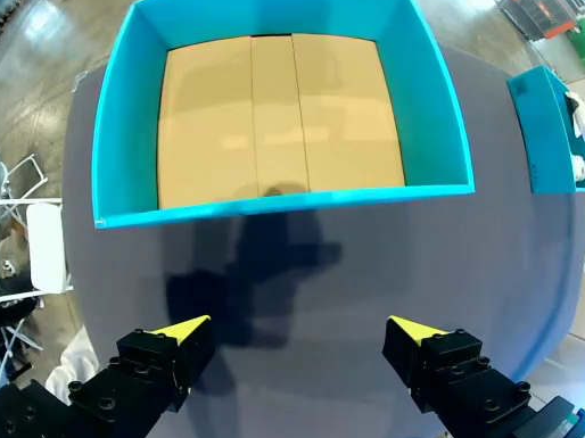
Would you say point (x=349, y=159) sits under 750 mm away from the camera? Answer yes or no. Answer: Yes.
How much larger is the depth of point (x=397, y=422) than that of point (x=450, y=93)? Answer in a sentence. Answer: The additional distance from the camera to point (x=397, y=422), beyond point (x=450, y=93), is 152 mm.
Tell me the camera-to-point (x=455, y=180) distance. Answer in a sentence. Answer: The camera sees point (x=455, y=180) at a depth of 215 mm.
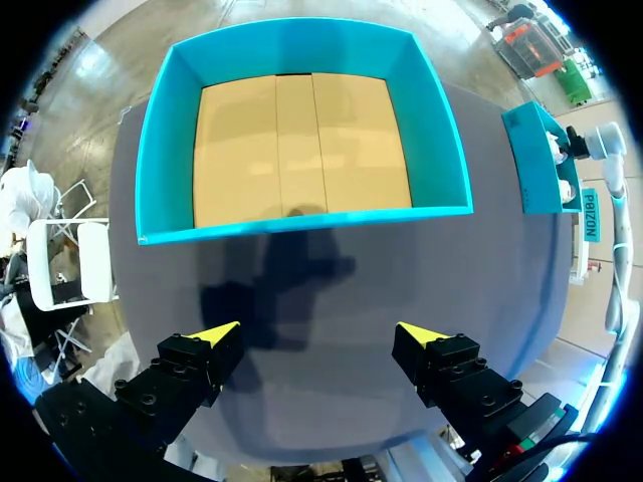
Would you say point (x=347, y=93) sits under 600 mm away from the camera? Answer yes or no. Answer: Yes.
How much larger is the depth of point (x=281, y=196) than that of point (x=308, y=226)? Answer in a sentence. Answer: The additional distance from the camera to point (x=281, y=196), beyond point (x=308, y=226), is 124 mm.
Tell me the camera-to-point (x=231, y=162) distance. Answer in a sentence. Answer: The camera sees point (x=231, y=162) at a depth of 294 mm.
